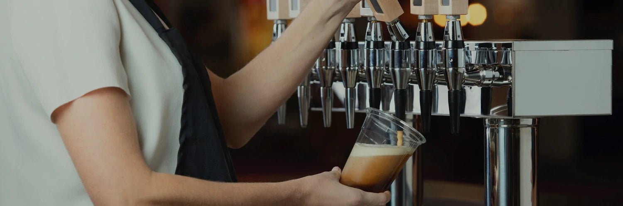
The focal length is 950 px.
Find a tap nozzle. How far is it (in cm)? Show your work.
Location: (454, 68)
Edge pixels: (453, 15), (455, 134)
Size in pixels = √((455 − 453)² + (134 − 15)²) = 119 px
Physical size ≈ 16.0 cm
Distance from the camera = focal length × physical size / size in pixels = 950 × 16.0 / 119 = 127.7 cm
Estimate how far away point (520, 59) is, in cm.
127.9
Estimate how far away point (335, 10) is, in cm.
126.4
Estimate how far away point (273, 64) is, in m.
1.294
